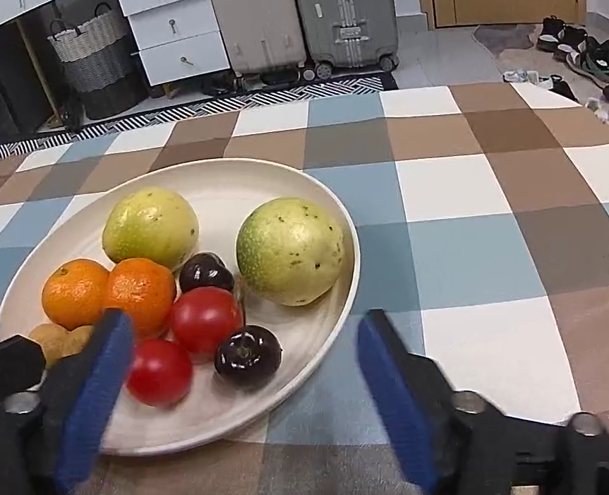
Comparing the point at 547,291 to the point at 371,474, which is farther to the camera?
the point at 547,291

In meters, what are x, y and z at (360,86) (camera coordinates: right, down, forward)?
(0.231, -0.616, 1.594)

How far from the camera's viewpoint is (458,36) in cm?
191.6

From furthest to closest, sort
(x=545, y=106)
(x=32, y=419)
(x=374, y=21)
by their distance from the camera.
(x=374, y=21), (x=545, y=106), (x=32, y=419)

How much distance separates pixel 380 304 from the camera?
0.728ft

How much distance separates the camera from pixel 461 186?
281 millimetres

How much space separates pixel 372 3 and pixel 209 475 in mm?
1699

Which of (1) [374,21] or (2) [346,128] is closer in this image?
(2) [346,128]

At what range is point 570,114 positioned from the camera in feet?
1.079

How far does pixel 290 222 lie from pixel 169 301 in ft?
0.233

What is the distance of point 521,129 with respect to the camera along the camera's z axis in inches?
12.60

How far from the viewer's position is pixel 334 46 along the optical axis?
1612 mm

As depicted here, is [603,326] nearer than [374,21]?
Yes

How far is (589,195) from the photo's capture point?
0.251m

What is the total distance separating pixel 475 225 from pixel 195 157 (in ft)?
0.797

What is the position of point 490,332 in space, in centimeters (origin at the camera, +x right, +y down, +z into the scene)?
(9.2, 4.3, 19.6)

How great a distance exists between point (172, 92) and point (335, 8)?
2.772 feet

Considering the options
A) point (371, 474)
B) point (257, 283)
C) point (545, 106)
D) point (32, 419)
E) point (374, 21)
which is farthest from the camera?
point (374, 21)

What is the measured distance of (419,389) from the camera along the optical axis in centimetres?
8.4

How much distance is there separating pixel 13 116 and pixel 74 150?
189.0 centimetres

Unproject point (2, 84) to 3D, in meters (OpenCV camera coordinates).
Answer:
(-1.483, -0.795, 1.652)

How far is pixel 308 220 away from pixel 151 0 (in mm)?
1726

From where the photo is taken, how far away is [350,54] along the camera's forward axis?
5.331ft
